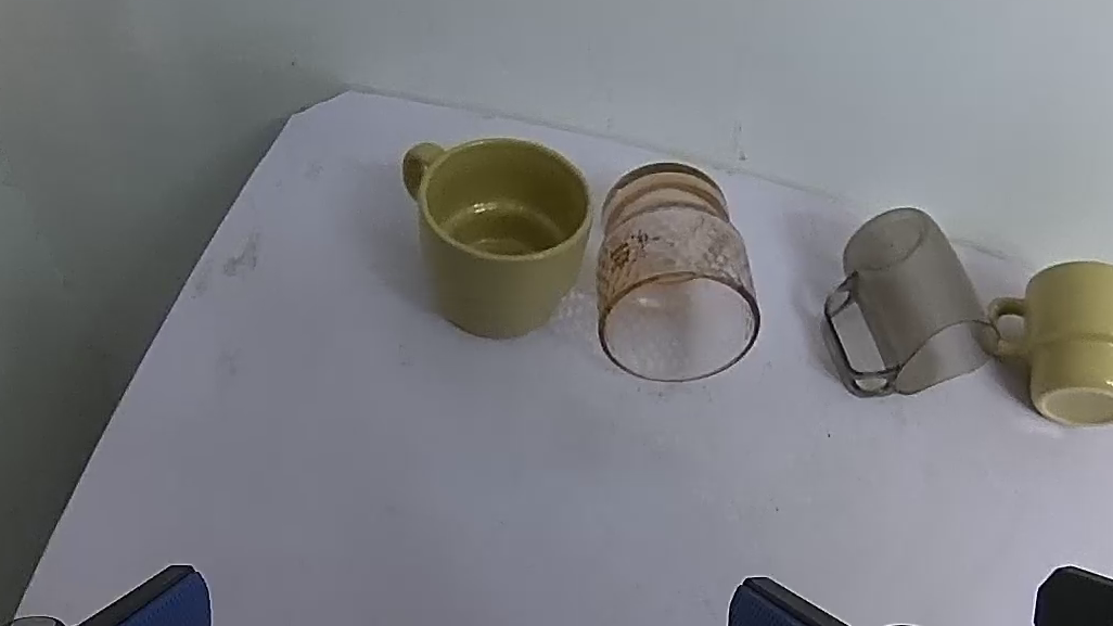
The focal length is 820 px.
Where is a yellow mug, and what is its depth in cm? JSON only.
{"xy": [506, 208], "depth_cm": 45.4}
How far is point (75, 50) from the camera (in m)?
0.579
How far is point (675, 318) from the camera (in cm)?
45.9
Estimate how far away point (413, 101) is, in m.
0.558
